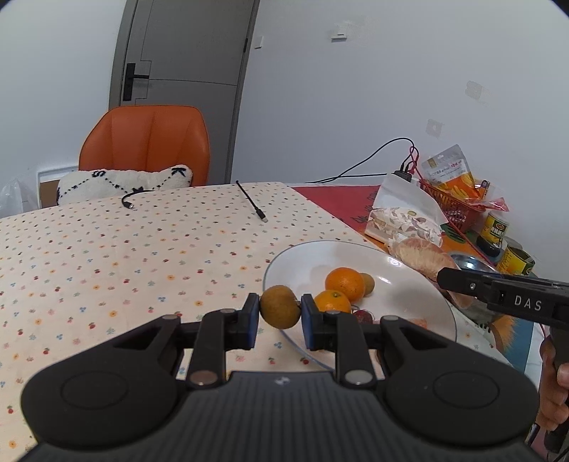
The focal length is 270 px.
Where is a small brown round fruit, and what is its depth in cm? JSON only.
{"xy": [279, 304], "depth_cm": 14.3}
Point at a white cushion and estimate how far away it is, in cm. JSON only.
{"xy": [78, 186], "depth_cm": 62.8}
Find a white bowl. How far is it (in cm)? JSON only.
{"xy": [404, 292], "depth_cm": 29.7}
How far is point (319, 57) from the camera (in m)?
1.046
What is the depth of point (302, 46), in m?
1.117
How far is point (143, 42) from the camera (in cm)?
108.1
